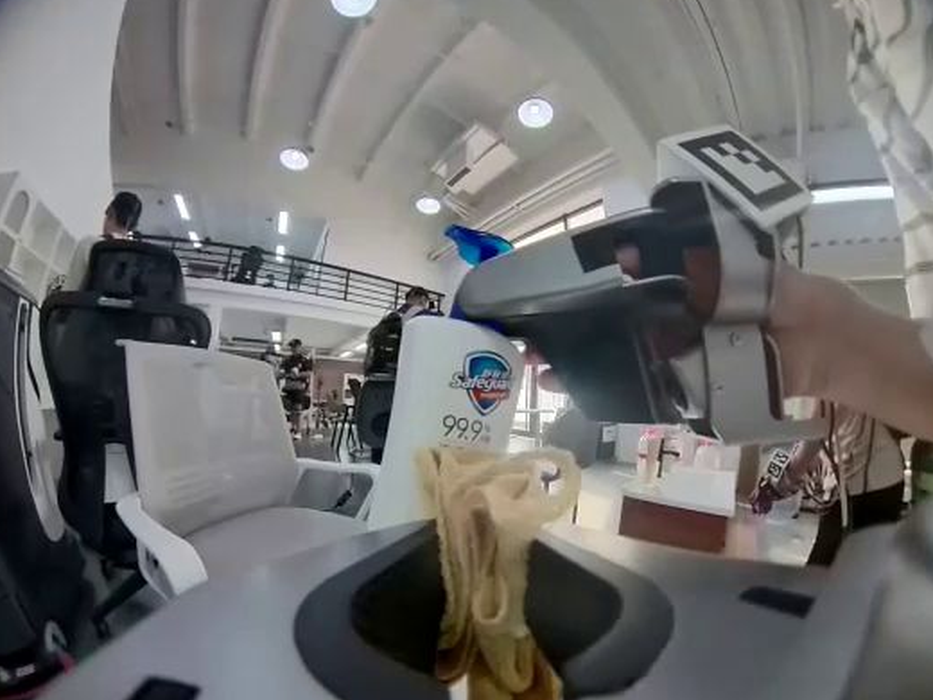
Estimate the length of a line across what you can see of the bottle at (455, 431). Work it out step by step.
Actual size ≈ 5.9 cm
Edge pixels: (392, 418), (508, 442)
Apparent size = sqrt((508 - 392)^2 + (442 - 418)^2) = 118 px
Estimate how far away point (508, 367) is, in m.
0.13
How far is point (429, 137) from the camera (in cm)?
392.6
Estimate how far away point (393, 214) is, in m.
5.44
